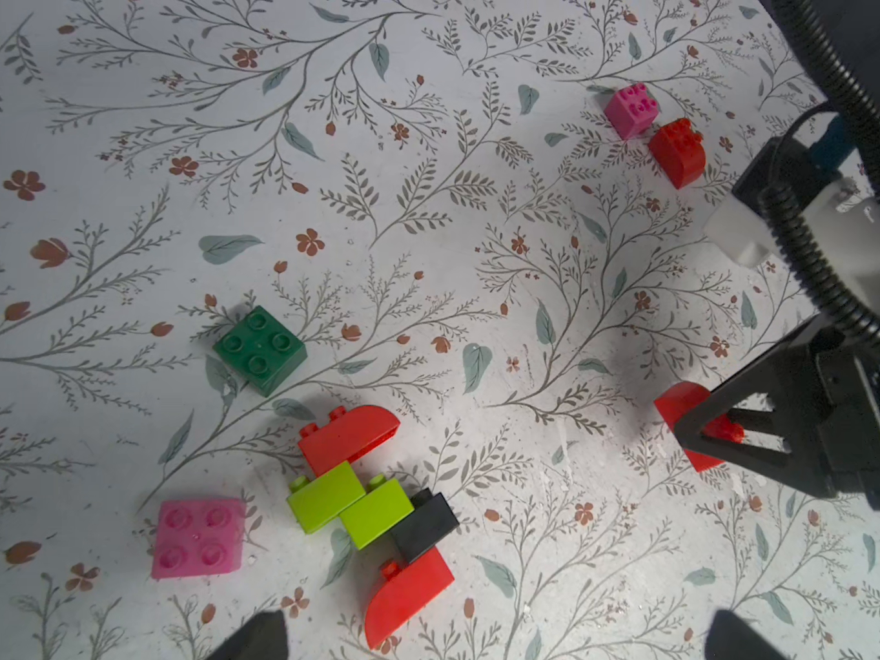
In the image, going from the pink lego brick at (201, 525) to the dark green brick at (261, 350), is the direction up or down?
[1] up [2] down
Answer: 1
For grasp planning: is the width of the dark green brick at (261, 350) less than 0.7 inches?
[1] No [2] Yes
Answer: 1
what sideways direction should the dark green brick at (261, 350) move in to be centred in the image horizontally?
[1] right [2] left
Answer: 1
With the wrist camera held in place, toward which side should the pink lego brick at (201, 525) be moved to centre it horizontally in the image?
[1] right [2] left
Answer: 1
